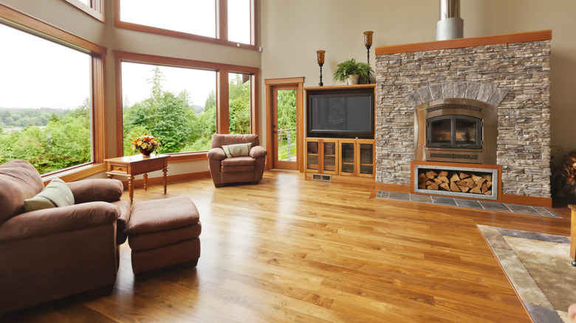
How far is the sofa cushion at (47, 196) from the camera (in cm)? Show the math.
Opposite edges: (23, 203), (73, 195)
True size ≈ 34.4 cm
Apparent size = √((73 − 23)² + (203 − 195)²) = 51 px
Focal length ≈ 310 px
Depth = focal length × true size / apparent size = 310 × 34.4 / 51 = 209.1 cm
